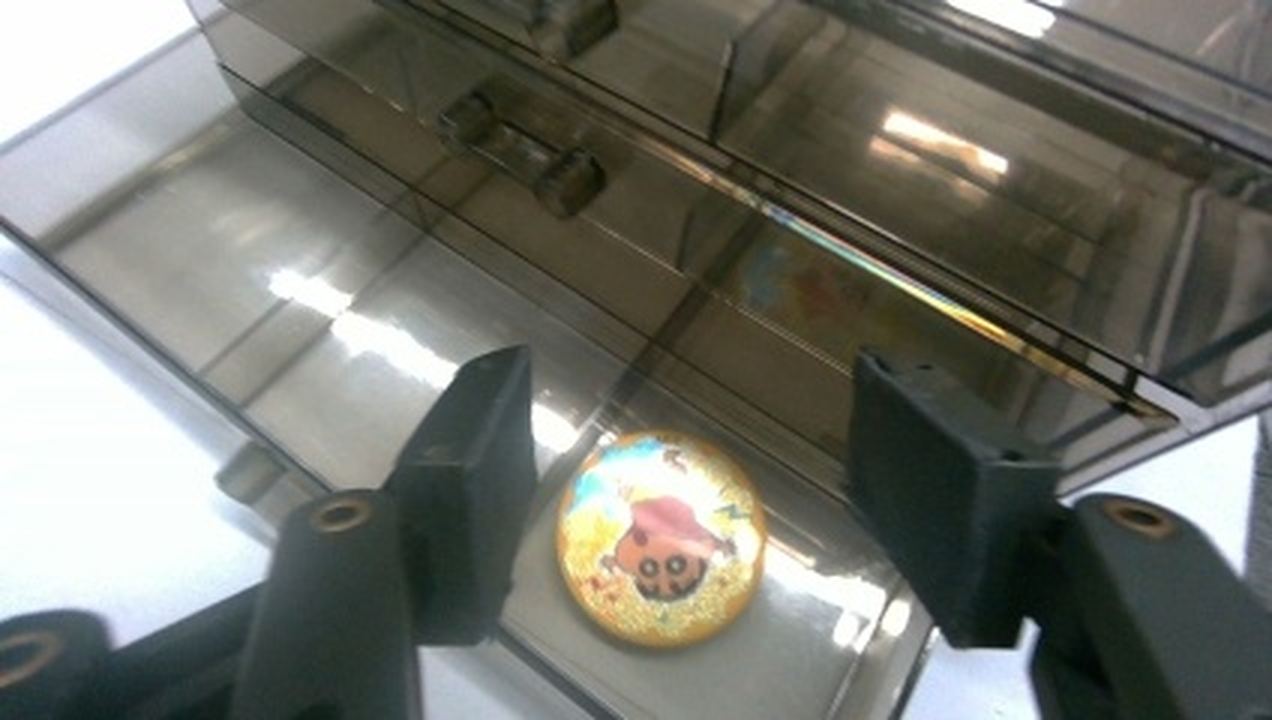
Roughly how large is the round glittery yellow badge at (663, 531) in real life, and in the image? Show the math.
Real size ≈ 4.5 cm
Edges: (663, 433), (663, 646)
Size in the image = 646 − 433 = 213 px
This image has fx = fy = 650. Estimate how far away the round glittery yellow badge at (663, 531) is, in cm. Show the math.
Depth = focal length × real size / size in the image = 650 × 4.5 / 213 = 13.7 cm
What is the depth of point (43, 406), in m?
0.15
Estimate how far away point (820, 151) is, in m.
0.10
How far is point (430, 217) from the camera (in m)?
0.18
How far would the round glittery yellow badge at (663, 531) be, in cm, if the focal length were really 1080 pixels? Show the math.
Depth = focal length × real size / size in the image = 1080 × 4.5 / 213 = 22.8 cm
